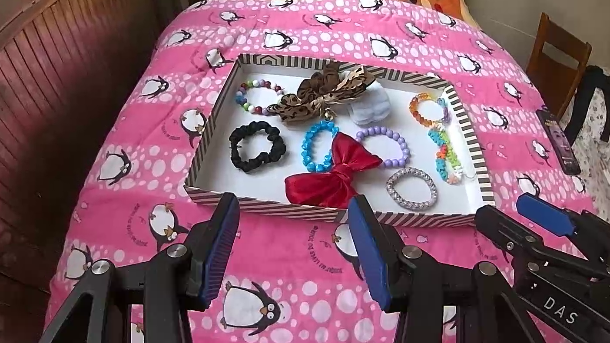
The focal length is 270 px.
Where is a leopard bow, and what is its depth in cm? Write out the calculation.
Location: (316, 97)
Opposite edges: (279, 116), (364, 69)
Span in the image = √((364 − 279)² + (116 − 69)²) = 97 px
True span ≈ 11.4 cm
Depth = focal length × true span ÷ span in the image = 270 × 11.4 ÷ 97 = 31.7 cm
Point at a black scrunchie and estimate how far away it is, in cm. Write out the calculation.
Location: (246, 130)
Opposite edges: (230, 154), (279, 135)
Span in the image = √((279 − 230)² + (154 − 135)²) = 53 px
True span ≈ 6.0 cm
Depth = focal length × true span ÷ span in the image = 270 × 6.0 ÷ 53 = 30.6 cm
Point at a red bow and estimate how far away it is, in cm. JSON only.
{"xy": [318, 189], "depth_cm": 25.2}
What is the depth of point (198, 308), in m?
0.064
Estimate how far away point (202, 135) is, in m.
0.275
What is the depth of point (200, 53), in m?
0.415
